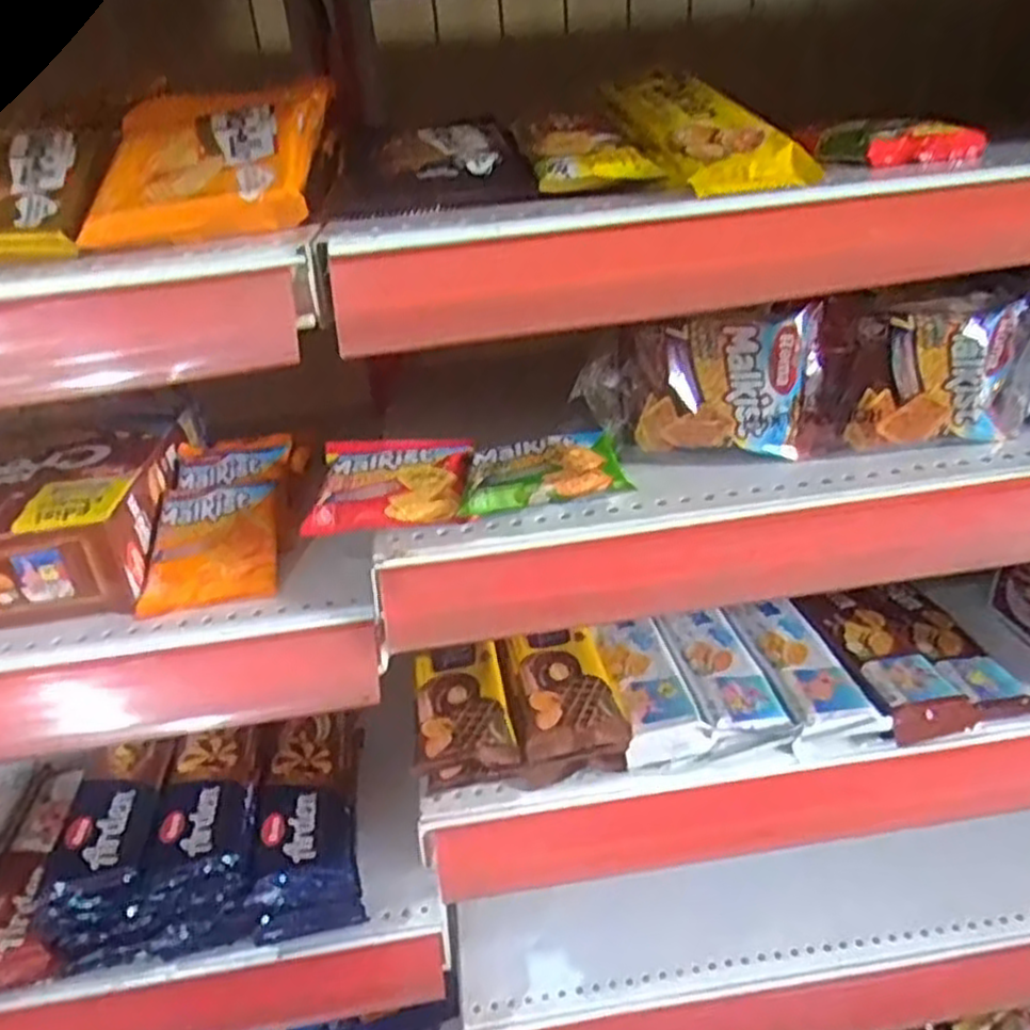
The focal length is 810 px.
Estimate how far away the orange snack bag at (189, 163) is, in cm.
41.3
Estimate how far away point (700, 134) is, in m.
0.389
